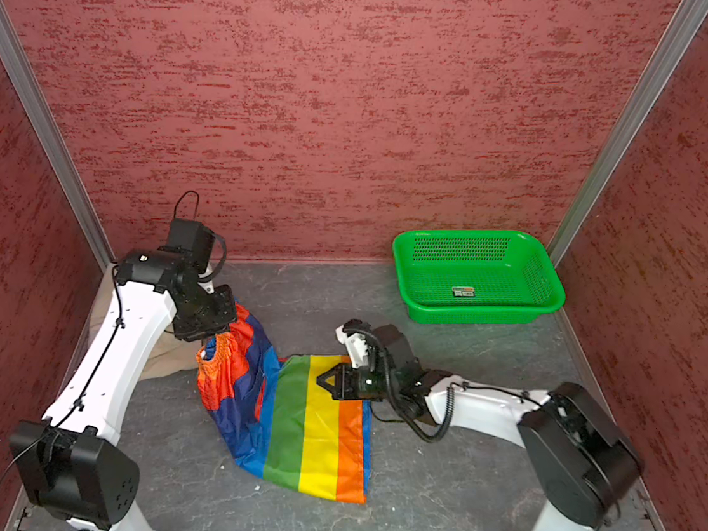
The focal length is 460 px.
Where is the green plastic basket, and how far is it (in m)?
(502, 277), 1.212 m
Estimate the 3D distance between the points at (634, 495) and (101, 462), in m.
0.970
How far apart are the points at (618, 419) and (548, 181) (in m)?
0.561
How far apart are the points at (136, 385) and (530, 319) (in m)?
0.977
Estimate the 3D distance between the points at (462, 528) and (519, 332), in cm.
49.9
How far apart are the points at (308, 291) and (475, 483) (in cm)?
58.0
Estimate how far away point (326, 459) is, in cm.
86.7
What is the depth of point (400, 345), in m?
0.736
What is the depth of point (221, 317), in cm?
71.7
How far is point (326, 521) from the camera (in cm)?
82.6
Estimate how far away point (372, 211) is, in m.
1.139
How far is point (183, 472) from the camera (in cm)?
88.0
